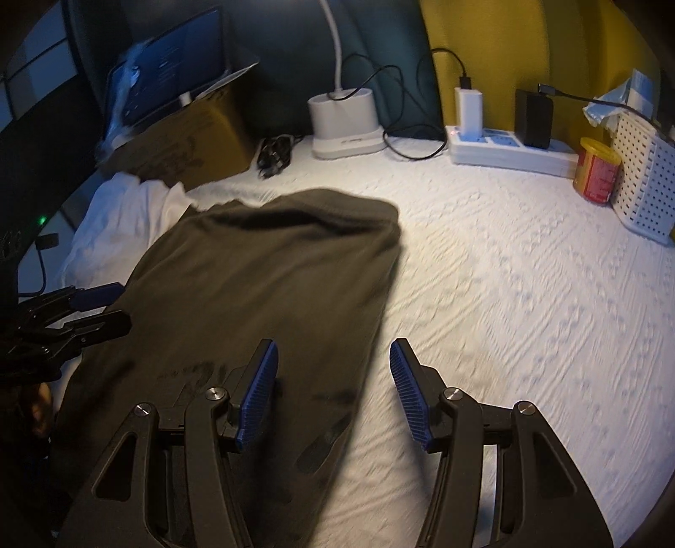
Q: What is the depth value of the power strip at (506, 148)?
[A] 87.3 cm
[B] 43.6 cm
[C] 21.8 cm
A: C
Q: Depth reading at the dark olive garment at (262, 287)?
[A] 16.9 cm
[B] 10.2 cm
A: A
Q: i need the depth for the surface at (460, 95)
[A] 14.5 cm
[B] 9.7 cm
[C] 21.6 cm
[D] 32.1 cm
A: C
Q: the surface at (408, 160) or the surface at (188, 333) nearer to camera
[A] the surface at (408, 160)
[B] the surface at (188, 333)
A: B
